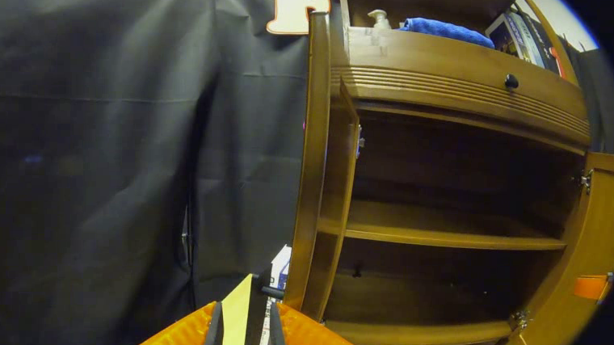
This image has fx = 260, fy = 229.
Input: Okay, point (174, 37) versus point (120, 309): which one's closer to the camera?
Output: Point (120, 309).
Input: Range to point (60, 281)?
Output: 0.281 m.
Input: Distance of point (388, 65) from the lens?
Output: 0.360 m.
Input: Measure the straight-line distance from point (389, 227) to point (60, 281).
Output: 0.651 m.
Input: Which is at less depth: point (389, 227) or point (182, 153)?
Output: Point (389, 227).
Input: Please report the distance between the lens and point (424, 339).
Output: 0.372 m.
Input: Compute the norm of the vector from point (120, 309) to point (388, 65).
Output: 0.811 m.
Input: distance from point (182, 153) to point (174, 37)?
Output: 0.353 m.
